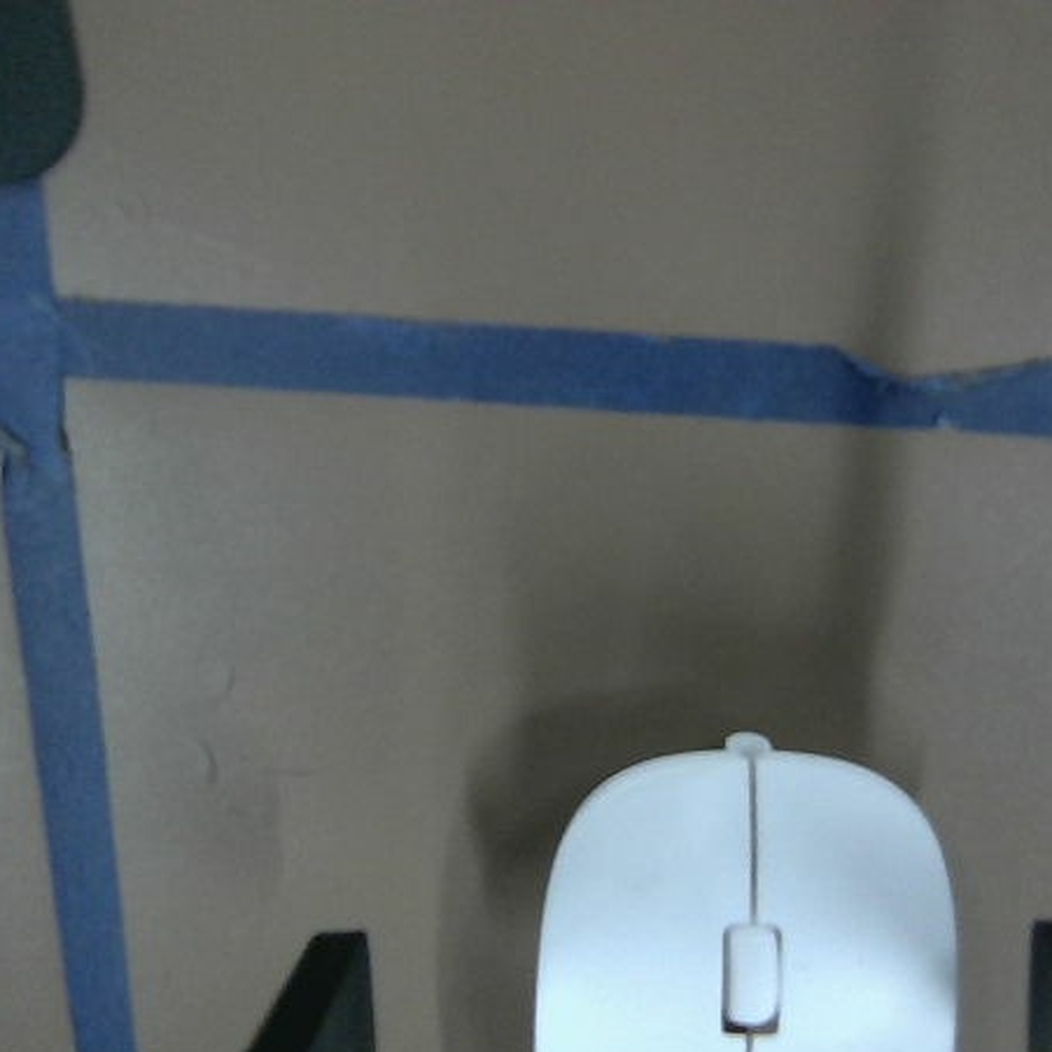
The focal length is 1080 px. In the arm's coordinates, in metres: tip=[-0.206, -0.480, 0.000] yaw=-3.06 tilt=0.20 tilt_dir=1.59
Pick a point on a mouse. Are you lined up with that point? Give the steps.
Mouse: at (747, 901)
Where the gripper would land: (695, 957)
Error right in the image ≈ 0.006 m
Error up in the image ≈ 0.021 m
Image right, in the arm's axes = (cos(yaw), sin(yaw)) = (cos(-3.06), sin(-3.06)) = (-0.997, -0.082)
Image up, in the arm's axes = (-sin(yaw), cos(yaw)) = (0.082, -0.997)
Move = error right × image right + error up × image up = 0.006 × (-0.997, -0.082) + 0.021 × (0.082, -0.997) = (-0.004, -0.021) m
Target = tip + move = (-0.206, -0.480) + (-0.004, -0.021) = (-0.210, -0.501) m
Distance to move = √((-0.004)² + (-0.021)²) = 0.021 m
Lined up (within 0.02 m)? 0.021 ≥ 0.02, so no
